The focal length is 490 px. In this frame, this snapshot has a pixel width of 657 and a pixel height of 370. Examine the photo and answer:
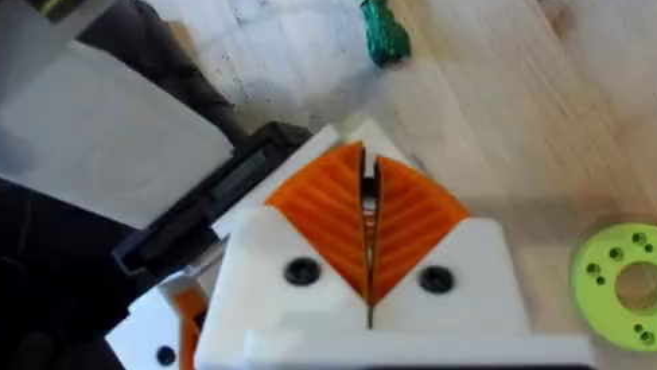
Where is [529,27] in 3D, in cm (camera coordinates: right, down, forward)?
(15.9, -12.4, 37.4)

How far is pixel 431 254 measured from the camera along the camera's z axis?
150mm

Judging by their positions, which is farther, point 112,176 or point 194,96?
point 194,96

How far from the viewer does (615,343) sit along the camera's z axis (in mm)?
353

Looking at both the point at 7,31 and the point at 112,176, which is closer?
the point at 7,31

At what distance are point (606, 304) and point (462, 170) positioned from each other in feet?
0.454

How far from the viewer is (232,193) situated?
221 mm

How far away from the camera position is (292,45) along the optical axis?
0.419 metres

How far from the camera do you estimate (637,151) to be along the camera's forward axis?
1.165 feet

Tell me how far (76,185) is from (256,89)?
250mm

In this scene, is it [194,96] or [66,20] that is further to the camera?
[194,96]

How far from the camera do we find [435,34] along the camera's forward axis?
15.40 inches

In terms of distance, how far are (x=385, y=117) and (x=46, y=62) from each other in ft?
0.915

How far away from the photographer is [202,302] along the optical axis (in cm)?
26.8

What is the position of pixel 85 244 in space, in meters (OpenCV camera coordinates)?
(-0.656, 0.159, 1.388)

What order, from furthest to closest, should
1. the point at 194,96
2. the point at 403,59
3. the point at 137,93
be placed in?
the point at 403,59 → the point at 194,96 → the point at 137,93

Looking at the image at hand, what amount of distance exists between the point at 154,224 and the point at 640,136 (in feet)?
1.116

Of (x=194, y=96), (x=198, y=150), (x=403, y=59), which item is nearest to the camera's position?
(x=198, y=150)

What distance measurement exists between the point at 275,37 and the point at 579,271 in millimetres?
304

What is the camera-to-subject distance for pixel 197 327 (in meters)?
0.256

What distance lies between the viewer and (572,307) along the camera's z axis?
36.5cm

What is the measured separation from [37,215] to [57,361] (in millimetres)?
412

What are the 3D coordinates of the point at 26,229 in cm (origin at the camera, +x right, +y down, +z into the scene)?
(-83.0, 12.0, 141.9)
